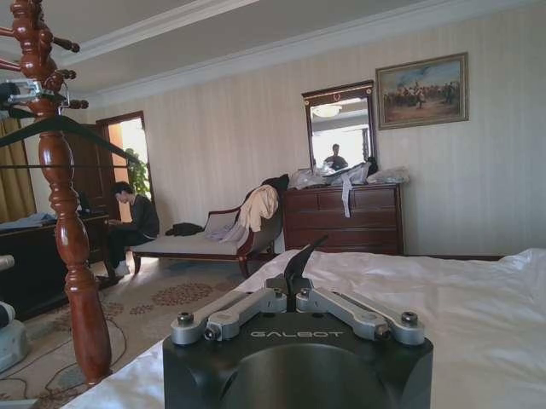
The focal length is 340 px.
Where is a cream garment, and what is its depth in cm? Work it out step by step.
Position in the image: (260, 204)
Opposite edges: (244, 227), (274, 188)
Span in pixels = sqrt((274 - 244)**2 + (227 - 188)**2) = 49 px
True span ~ 48.7 cm
Distance = focal length * true span / span in pixels = 340 * 48.7 / 49 = 337.9 cm
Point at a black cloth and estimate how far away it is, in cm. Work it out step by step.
Position in the image: (145, 223)
Opposite edges: (138, 231), (147, 198)
Span in pixels = sqrt((147 - 138)**2 + (231 - 198)**2) = 34 px
True span ~ 41.3 cm
Distance = focal length * true span / span in pixels = 340 * 41.3 / 34 = 413.0 cm
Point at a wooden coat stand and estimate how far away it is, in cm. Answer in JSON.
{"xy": [29, 29], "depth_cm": 87.9}
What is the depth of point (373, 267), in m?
1.52
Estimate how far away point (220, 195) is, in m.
4.37
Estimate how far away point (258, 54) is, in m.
3.89
